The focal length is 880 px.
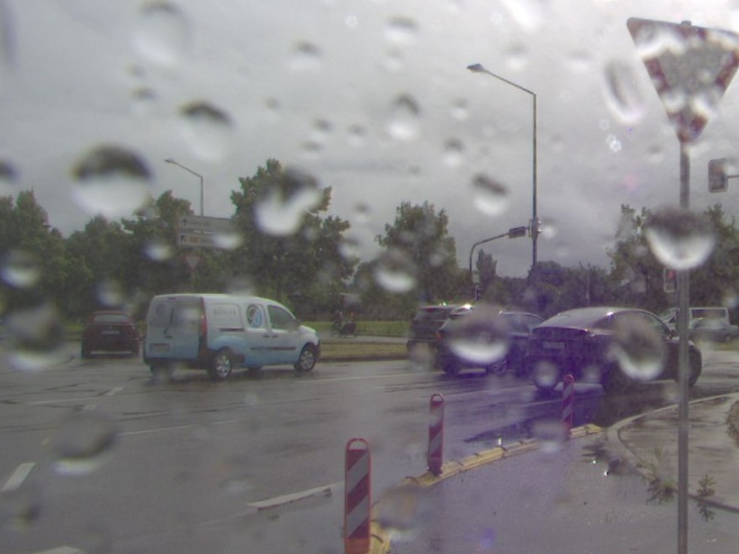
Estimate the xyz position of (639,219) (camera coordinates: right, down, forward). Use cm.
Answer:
(1698, -351, 5400)

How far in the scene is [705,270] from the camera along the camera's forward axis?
4960cm

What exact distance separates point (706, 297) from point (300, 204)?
29.1 metres

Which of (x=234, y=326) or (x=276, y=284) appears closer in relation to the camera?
(x=234, y=326)

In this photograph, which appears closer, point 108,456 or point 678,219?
point 108,456

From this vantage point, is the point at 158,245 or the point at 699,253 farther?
the point at 158,245

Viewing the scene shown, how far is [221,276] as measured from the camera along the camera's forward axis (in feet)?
184

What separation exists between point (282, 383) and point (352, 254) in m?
36.2

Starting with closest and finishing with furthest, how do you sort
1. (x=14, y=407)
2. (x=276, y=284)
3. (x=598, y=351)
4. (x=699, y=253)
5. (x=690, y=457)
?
(x=690, y=457)
(x=14, y=407)
(x=598, y=351)
(x=699, y=253)
(x=276, y=284)

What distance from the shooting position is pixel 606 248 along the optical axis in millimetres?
54455

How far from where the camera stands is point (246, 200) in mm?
54476

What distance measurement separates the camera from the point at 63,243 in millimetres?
65081

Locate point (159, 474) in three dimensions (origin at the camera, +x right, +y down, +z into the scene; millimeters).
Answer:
(-1908, 1790, 8831)

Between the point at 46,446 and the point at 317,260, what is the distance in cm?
4627

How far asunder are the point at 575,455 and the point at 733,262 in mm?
44262

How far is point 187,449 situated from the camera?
1020cm

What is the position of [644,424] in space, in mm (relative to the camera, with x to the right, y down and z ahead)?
(3775, 1951, 11682)

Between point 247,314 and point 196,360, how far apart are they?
65.1 inches

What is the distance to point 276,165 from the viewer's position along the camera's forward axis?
55967 mm

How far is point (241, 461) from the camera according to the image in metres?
9.37

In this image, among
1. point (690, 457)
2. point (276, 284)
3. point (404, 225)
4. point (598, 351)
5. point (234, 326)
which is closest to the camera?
point (690, 457)

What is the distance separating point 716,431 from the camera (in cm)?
1092

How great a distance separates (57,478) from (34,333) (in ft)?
194
